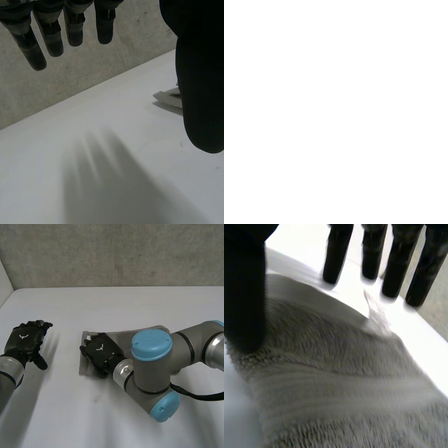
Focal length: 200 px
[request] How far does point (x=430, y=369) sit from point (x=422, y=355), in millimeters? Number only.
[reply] 40
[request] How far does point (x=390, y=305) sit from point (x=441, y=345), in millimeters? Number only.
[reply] 173
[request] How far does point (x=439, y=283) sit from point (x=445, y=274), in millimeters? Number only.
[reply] 33
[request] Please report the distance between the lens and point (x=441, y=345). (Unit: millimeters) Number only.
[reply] 537
